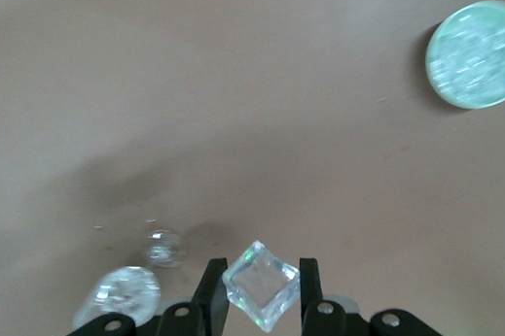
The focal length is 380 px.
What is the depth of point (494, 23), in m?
0.494
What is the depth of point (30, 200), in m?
0.613
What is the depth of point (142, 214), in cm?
60.8
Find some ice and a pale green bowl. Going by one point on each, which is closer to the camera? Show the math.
Ice: pixel (262, 284), depth: about 15.5 cm
Pale green bowl: pixel (483, 52), depth: about 50.3 cm
Comparison: 15.5 < 50.3
Closer to the camera: ice
